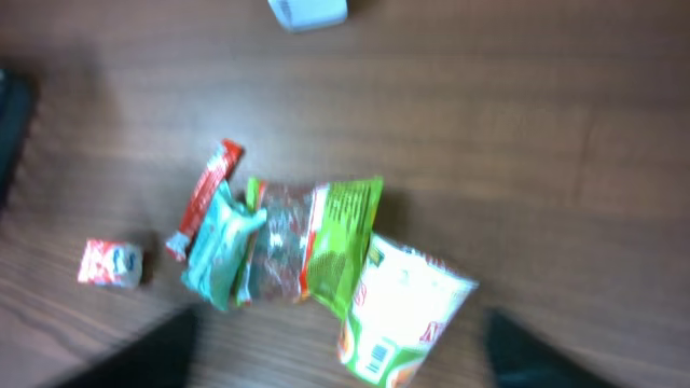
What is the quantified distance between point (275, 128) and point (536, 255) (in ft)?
1.009

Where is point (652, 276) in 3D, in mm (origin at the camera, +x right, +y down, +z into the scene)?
(259, 69, 288)

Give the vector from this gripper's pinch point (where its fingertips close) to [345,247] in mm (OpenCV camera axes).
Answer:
(4, 17, 236)

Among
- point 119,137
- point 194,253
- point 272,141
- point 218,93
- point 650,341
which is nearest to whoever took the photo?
point 650,341

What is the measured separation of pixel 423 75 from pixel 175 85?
0.336m

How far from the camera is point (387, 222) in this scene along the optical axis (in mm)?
359

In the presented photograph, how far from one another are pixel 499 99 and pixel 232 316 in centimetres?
36.6

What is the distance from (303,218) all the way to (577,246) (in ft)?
0.827

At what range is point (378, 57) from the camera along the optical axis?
0.402 meters

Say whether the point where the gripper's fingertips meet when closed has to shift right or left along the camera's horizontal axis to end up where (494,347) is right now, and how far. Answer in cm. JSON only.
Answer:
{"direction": "right", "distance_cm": 3.6}

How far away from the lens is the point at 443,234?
0.341 meters

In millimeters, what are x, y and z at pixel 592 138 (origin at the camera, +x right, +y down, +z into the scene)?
(233, -51, 322)

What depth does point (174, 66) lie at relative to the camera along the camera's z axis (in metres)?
0.490

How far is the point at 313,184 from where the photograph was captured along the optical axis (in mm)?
391

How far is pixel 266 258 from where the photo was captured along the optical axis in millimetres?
356

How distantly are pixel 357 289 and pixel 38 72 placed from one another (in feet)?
2.142

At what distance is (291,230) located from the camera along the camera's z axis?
0.352m

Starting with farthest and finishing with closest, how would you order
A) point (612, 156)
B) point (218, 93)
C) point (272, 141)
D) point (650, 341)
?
1. point (218, 93)
2. point (272, 141)
3. point (612, 156)
4. point (650, 341)

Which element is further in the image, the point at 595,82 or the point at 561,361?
the point at 595,82

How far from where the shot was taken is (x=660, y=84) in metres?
0.316

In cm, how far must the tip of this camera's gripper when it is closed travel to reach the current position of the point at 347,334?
20.7

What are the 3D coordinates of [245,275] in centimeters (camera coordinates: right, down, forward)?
(-10.0, 8.6, 36.4)

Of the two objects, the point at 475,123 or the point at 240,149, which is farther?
the point at 240,149

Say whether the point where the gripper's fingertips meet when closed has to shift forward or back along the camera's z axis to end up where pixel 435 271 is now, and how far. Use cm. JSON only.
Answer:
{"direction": "forward", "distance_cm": 15.6}

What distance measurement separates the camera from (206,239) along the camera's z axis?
1.227ft

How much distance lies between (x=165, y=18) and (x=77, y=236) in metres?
0.337

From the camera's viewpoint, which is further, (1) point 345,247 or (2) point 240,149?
(2) point 240,149
